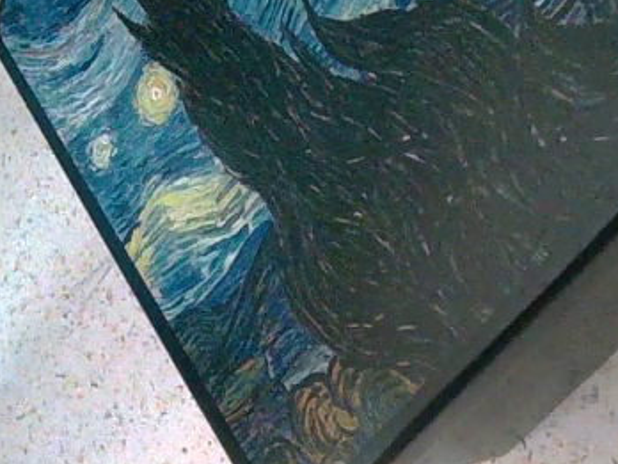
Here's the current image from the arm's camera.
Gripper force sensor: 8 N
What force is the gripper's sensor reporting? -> The sensor is reporting 8 N.
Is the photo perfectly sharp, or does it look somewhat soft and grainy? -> It looks somewhat soft and grainy.
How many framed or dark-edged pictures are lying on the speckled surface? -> There is one.
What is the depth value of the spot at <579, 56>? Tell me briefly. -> I'd say 10.4cm.
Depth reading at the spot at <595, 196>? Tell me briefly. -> I'd estimate 9.9cm.
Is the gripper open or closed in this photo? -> No gripper can be seen in the photo, so its state can't be told.
